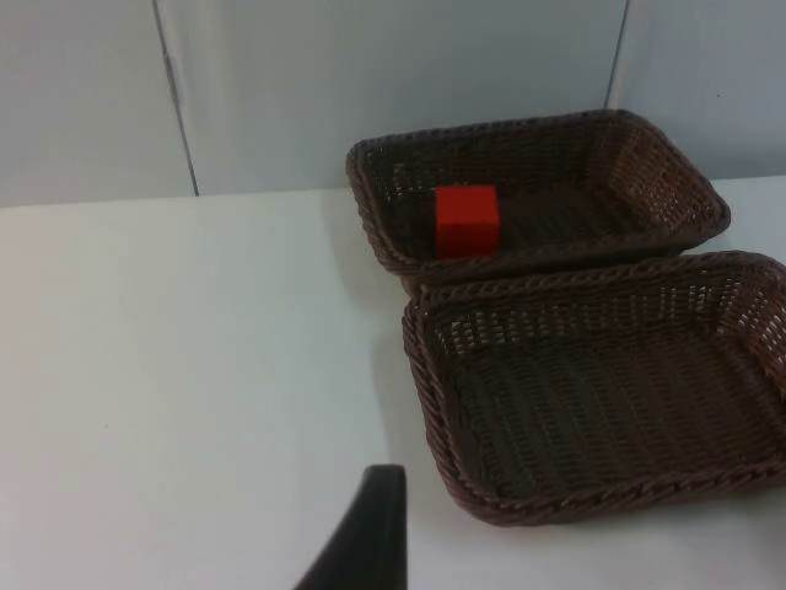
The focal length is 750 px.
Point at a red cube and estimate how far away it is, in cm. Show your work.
Location: (468, 212)
Opposite edges: (436, 222), (499, 222)
Size in pixels = 499 - 436 = 63 px
Actual size ≈ 5.0 cm
Depth = focal length · actual size / size in pixels = 750 · 5.0 / 63 = 59.5 cm
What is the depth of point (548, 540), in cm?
47.5
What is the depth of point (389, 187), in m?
0.699
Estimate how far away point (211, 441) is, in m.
0.526
